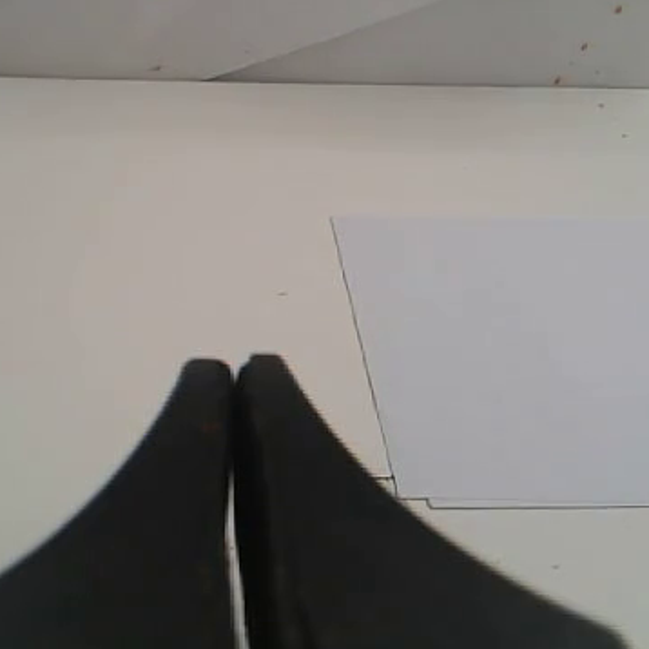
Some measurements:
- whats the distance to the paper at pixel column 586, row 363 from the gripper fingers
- Approximately 362mm.
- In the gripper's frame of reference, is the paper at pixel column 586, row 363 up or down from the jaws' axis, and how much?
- Down: 146mm.
